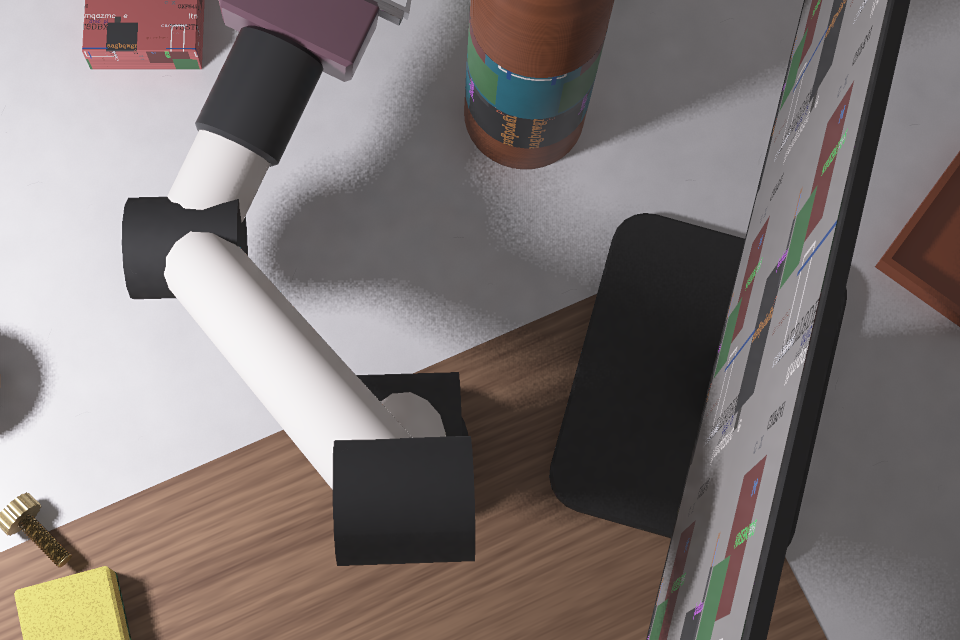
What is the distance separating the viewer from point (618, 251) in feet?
3.603

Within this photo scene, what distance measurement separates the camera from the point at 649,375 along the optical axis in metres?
1.074

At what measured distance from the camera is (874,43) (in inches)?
27.77

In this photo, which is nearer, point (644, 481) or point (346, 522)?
point (346, 522)

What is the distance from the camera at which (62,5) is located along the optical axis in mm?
1148

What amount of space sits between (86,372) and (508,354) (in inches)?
11.44

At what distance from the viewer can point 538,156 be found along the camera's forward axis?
110.3 cm

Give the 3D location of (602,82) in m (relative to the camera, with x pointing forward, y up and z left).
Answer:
(1.146, 0.174, -0.090)

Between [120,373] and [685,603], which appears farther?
[120,373]

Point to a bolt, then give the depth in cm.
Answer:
(26,522), 102.3 cm

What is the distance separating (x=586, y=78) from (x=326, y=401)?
0.309 meters

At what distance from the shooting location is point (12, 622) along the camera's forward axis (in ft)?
3.357

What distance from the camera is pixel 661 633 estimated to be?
2.867ft

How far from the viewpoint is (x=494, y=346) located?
1086 mm

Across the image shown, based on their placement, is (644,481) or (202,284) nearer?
(202,284)

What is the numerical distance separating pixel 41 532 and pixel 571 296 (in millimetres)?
392

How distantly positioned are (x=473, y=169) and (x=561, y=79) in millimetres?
157

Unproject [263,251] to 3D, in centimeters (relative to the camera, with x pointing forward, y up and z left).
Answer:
(110.1, 4.8, 15.3)
